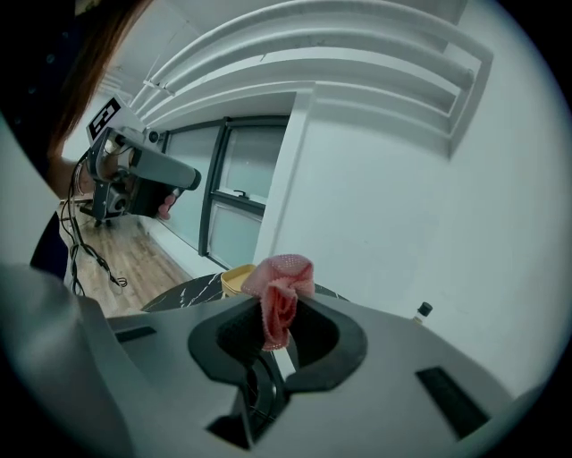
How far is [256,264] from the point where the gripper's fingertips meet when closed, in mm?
903

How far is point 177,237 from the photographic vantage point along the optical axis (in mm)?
1848

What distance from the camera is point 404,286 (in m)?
0.628

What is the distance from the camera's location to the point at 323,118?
2.363 ft

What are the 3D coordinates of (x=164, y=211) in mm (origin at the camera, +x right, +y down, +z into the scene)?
(-161, -19, 148)

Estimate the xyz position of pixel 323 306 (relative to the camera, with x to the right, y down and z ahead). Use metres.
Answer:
(0.025, 0.050, 0.075)

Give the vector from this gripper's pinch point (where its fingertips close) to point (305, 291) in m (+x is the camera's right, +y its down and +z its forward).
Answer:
(0.023, -0.003, -0.010)

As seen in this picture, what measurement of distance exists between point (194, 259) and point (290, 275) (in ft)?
6.032

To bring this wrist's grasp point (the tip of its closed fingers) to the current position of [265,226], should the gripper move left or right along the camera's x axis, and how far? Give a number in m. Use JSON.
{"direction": "left", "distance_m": 0.112}

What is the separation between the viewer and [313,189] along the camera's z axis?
79.9 centimetres

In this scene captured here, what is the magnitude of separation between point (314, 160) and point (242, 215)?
0.907 m

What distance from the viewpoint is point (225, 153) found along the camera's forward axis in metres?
1.386

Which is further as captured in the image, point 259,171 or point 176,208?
point 176,208

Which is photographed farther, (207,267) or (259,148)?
(207,267)

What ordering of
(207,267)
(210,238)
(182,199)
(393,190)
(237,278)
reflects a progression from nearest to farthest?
(237,278) < (393,190) < (207,267) < (210,238) < (182,199)

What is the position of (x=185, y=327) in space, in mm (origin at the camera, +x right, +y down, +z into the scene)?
(-47, 48, 46)

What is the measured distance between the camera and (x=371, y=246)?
70.3 centimetres

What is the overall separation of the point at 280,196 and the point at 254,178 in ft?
2.012

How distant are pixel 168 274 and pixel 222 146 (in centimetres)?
156.7

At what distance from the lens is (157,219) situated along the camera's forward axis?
217.2cm

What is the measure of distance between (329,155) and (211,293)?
0.906 m

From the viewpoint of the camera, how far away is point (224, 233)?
1.510 m

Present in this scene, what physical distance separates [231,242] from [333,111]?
1.528m

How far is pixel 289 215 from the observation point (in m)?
0.873

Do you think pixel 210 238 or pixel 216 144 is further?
pixel 210 238

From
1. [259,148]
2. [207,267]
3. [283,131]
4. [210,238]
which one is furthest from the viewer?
[210,238]

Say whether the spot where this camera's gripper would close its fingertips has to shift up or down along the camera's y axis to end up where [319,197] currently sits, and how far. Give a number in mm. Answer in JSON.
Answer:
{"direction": "up", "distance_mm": 226}
